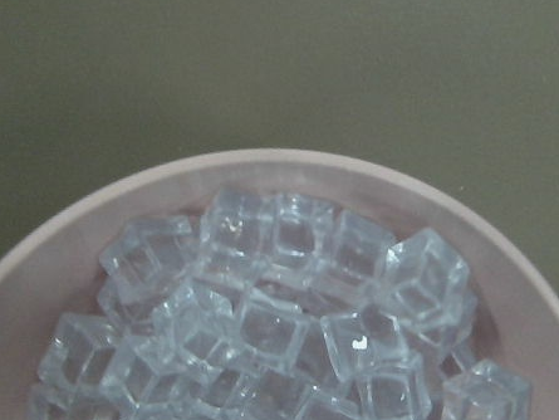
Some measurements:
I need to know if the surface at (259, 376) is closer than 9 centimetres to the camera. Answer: No
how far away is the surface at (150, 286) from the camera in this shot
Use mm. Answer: Roughly 189 millimetres
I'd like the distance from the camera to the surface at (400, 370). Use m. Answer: Roughly 0.19 metres
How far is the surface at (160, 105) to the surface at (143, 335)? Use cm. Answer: Roughly 11 centimetres
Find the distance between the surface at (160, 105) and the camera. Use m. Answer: Roughly 0.26 metres
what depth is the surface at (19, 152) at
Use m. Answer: Roughly 0.25 metres
